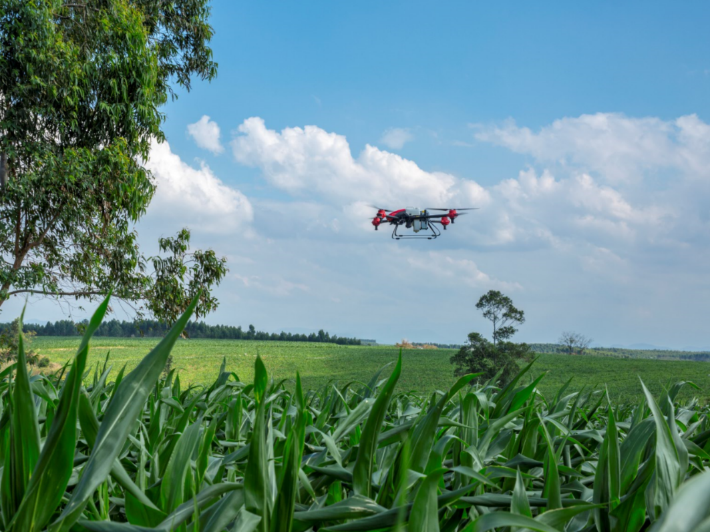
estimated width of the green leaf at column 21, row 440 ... 9 cm
